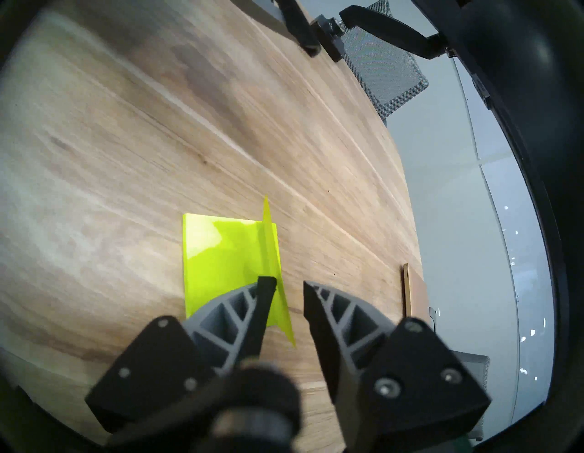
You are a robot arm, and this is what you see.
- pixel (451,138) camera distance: 212.7 cm
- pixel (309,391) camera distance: 17.3 cm
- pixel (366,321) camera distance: 7.9 cm
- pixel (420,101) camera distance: 223.3 cm
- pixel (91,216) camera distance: 9.4 cm
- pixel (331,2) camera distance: 197.2 cm
